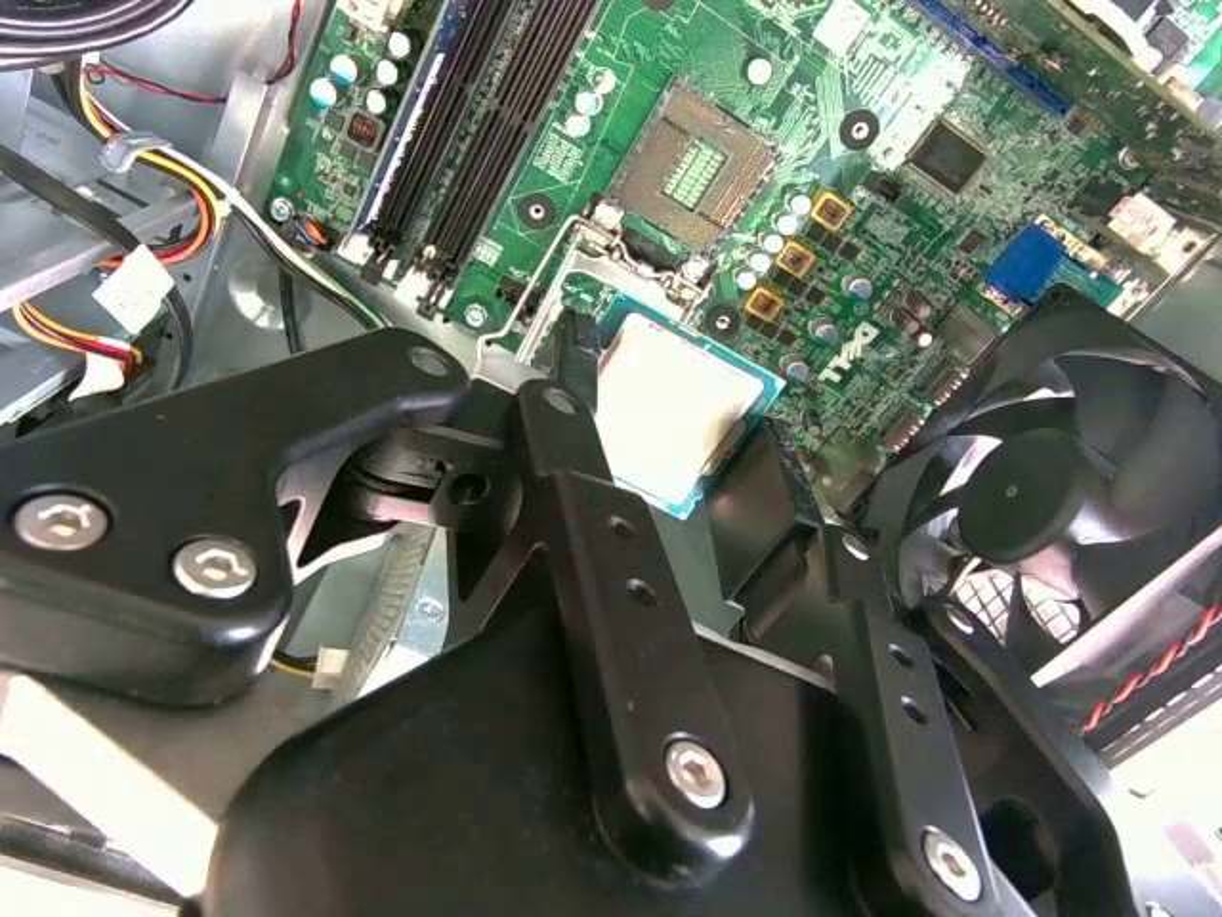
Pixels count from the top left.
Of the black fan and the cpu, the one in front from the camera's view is the cpu.
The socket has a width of 4.0cm.
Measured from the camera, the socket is 24.1cm away.
